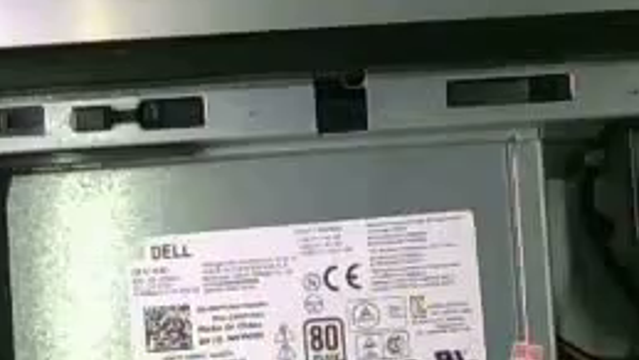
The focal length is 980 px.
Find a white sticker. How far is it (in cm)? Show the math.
Location: (349, 316)
Edge pixels: (134, 335), (480, 306)
Apparent size = √((480 − 134)² + (335 − 306)²) = 347 px
Actual size ≈ 7.6 cm
Depth = focal length × actual size / apparent size = 980 × 7.6 / 347 = 21.5 cm
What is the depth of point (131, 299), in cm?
21.3
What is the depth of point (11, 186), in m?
0.212
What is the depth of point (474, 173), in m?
0.216
